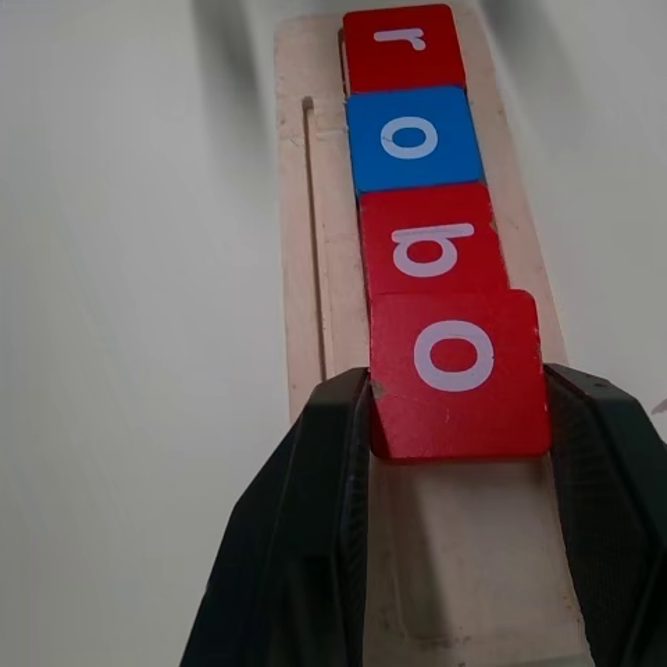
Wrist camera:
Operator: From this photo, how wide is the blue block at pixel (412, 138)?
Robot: 3.1 cm
